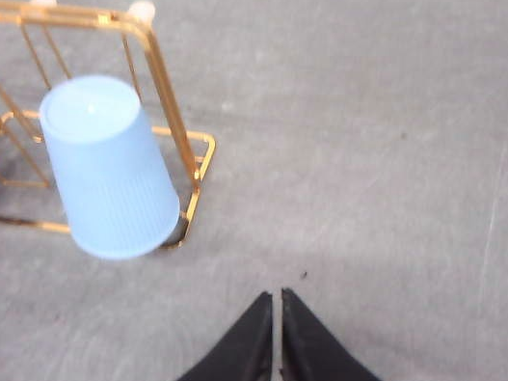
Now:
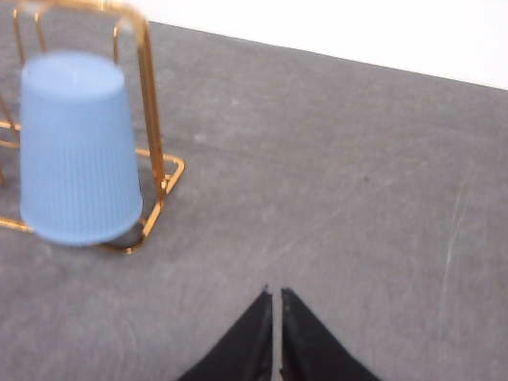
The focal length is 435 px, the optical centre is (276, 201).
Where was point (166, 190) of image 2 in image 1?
[200, 177]
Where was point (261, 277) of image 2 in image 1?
[300, 264]
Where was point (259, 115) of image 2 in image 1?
[286, 68]
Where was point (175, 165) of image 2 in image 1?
[206, 144]
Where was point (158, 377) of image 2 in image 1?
hidden
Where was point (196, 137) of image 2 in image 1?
[223, 106]
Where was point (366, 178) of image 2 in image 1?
[404, 136]
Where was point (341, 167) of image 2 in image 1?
[376, 124]
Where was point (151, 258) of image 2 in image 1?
[195, 253]
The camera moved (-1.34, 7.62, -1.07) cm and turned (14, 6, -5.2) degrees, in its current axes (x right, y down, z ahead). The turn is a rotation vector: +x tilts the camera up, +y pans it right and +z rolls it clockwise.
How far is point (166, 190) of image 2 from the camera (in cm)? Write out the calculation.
Match in image 1: (200, 177)
Lens distortion: small
Without the rotation = (200, 177) rotated by (-14, -6, 5.2) degrees = (148, 276)
Disparity in y = 276 − 190 = 86 px
Pixels from centre = 276 − 201 = 75 px
Depth = (focal length × move down − pixels from centre × move ahead) ÷ disparity = (435 × 7.62 − 75 × (-1.07)) ÷ 86 = (3314.7 − (-80.25)) ÷ 86 = 3394.95 ÷ 86 = 39.5 cm
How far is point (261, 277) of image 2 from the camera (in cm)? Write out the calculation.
Match in image 1: (300, 264)
Lens distortion: small
Without the rotation = (300, 264) rotated by (-14, -6, 5.2) degrees = (243, 379)
Disparity in y = 379 − 277 = 102 px
Pixels from centre = 379 − 201 = 178 px
Depth = (focal length × move down − pixels from centre × move ahead) ÷ disparity = (435 × 7.62 − 178 × (-1.07)) ÷ 102 = (3314.7 − (-190.46)) ÷ 102 = 3505.16 ÷ 102 = 34.4 cm
